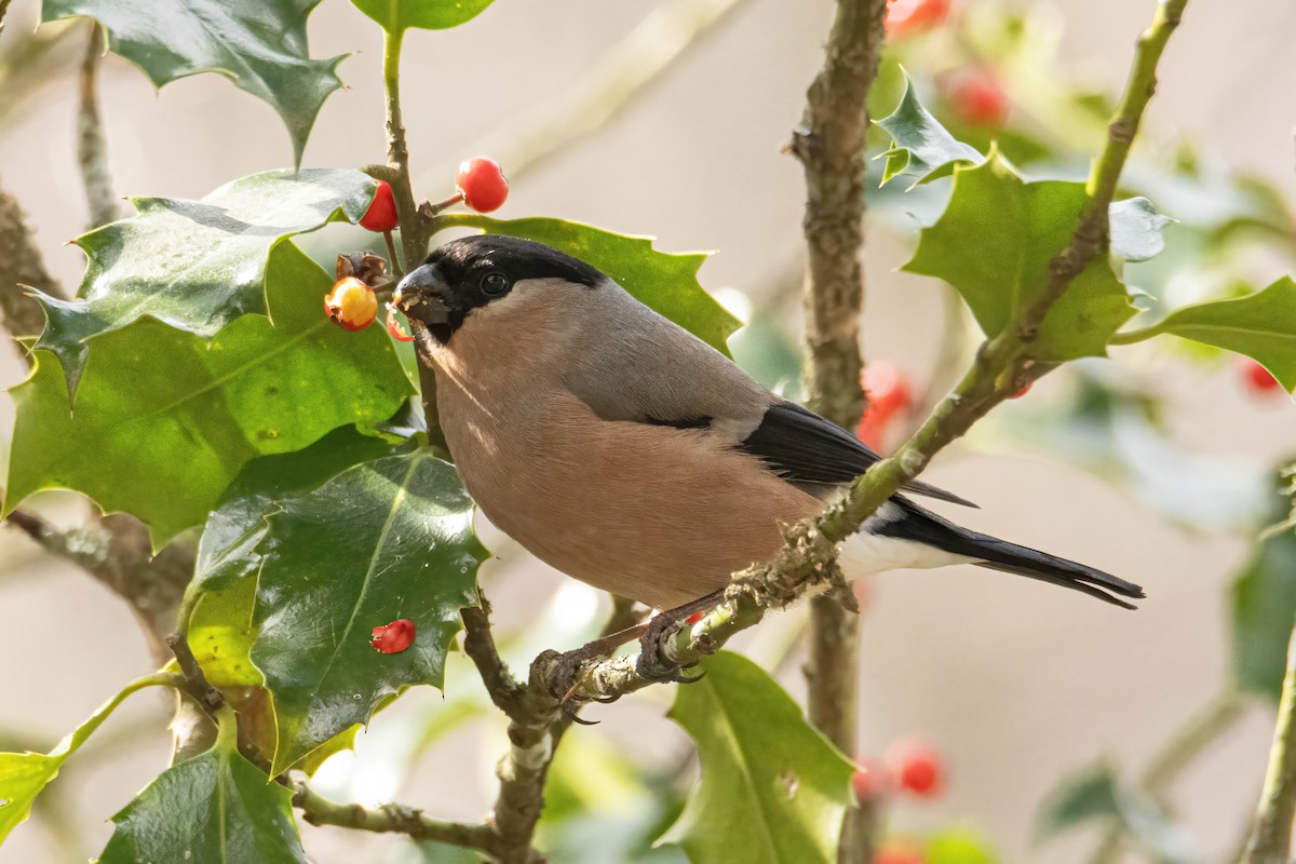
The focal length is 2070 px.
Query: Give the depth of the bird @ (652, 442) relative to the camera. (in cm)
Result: 38.3 cm
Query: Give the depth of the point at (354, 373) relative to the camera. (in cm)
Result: 34.2 cm
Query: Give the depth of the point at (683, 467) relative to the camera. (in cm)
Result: 38.3 cm
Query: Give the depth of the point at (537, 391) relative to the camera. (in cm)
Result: 39.1 cm
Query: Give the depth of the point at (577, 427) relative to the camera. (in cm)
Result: 38.3 cm
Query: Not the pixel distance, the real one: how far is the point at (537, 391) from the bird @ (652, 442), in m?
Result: 0.025 m
